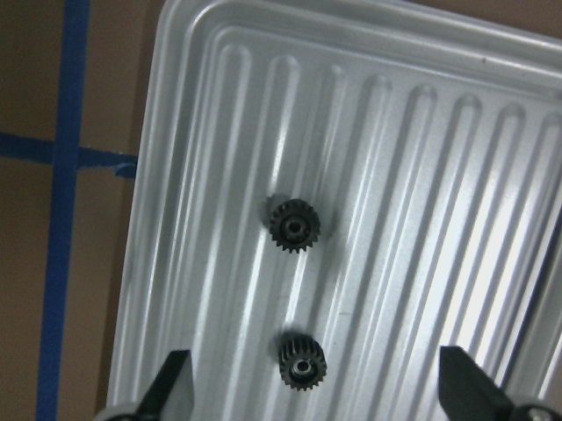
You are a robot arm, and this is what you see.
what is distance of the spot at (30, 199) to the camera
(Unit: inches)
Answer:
7.0 in
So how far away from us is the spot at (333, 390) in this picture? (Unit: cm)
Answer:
20.1 cm
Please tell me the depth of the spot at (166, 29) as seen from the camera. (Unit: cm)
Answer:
16.0 cm
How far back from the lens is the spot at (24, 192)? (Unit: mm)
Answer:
176 mm
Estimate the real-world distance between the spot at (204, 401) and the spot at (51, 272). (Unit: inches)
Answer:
3.7 in
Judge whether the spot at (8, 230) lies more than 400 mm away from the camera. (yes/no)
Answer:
no
